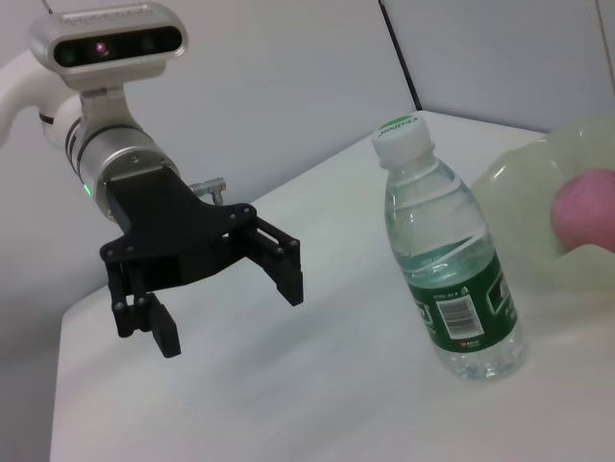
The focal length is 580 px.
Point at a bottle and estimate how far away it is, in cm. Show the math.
Location: (443, 247)
Edge pixels: (399, 264), (488, 233)
Apparent size = √((488 − 399)² + (264 − 233)²) = 94 px
True size ≈ 5.6 cm
Distance = focal length × true size / apparent size = 580 × 5.6 / 94 = 34.6 cm
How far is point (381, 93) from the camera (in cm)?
89.9
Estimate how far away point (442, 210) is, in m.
0.34
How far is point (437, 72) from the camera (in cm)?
81.8
